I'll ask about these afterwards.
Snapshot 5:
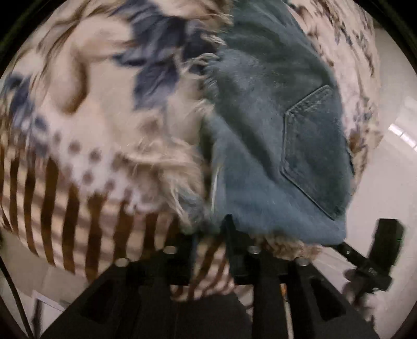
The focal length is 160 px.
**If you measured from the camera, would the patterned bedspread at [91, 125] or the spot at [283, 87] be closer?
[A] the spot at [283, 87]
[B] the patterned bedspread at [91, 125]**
B

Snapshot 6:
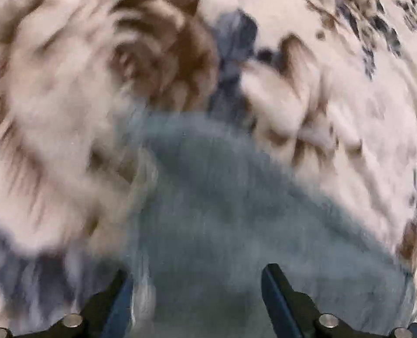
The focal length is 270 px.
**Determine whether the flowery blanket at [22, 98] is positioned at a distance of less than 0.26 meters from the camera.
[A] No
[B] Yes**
B

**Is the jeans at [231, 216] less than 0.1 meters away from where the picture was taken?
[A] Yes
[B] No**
B

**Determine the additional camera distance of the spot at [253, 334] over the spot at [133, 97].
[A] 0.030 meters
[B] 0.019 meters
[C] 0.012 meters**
A

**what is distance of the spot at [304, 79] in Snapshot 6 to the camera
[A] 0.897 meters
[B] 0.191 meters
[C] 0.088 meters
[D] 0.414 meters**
B

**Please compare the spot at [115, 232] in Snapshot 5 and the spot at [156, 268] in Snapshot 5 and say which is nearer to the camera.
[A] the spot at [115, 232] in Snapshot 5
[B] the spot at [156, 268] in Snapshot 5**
B

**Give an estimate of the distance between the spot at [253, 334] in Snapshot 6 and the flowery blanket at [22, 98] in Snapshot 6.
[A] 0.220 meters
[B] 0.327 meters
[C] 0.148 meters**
A

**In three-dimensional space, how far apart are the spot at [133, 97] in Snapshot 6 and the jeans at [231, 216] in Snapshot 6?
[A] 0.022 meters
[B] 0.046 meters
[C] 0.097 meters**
C

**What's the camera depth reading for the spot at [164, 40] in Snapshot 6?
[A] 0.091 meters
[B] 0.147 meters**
B

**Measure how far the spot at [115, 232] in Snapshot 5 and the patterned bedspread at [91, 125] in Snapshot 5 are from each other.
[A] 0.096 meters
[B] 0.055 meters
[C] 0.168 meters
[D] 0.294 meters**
A

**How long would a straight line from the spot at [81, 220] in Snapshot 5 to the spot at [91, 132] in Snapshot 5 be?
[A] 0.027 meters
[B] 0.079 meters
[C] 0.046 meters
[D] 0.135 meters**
B

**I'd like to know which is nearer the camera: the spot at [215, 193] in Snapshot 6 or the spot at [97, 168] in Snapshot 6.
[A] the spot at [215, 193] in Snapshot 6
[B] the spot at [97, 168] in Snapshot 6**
B

